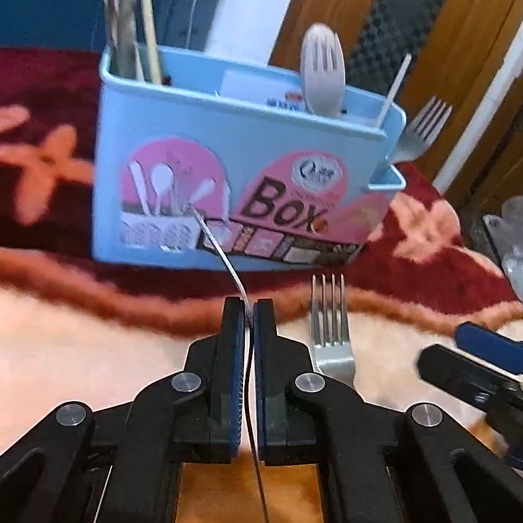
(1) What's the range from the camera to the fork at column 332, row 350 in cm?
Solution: ~19.5cm
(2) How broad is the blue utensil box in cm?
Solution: ~12.3cm
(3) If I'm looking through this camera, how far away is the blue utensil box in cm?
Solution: ~19.2cm
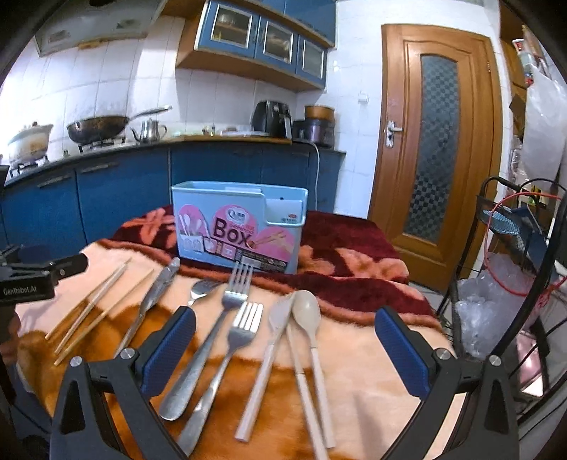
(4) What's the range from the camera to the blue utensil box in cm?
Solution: ~27.3cm
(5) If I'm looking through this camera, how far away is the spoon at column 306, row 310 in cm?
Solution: ~21.3cm
